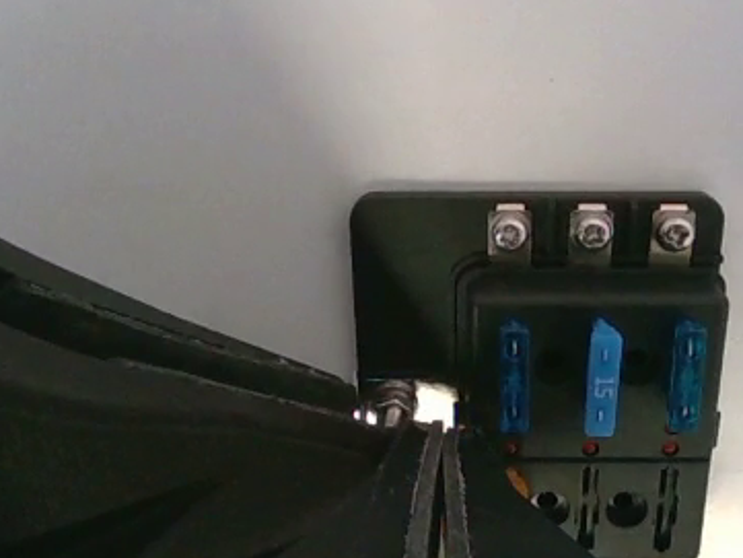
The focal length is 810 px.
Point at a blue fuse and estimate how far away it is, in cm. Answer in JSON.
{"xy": [608, 342], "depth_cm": 14.2}
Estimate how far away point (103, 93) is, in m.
0.153
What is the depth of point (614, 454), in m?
0.152
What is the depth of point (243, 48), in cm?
14.8
